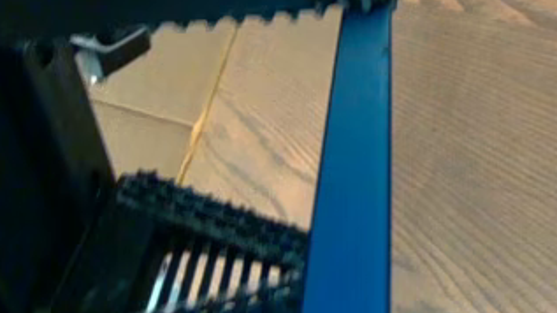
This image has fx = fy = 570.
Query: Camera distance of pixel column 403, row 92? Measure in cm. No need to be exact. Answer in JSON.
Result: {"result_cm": 46}
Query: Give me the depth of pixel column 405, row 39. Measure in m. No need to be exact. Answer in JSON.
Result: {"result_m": 0.48}
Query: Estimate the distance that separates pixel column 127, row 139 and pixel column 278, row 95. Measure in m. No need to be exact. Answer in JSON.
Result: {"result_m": 0.32}
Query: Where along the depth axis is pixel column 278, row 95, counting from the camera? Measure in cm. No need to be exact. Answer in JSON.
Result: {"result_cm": 69}
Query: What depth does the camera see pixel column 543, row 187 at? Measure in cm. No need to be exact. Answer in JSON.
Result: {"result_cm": 30}
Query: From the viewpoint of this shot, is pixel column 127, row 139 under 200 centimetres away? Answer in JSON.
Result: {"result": true}
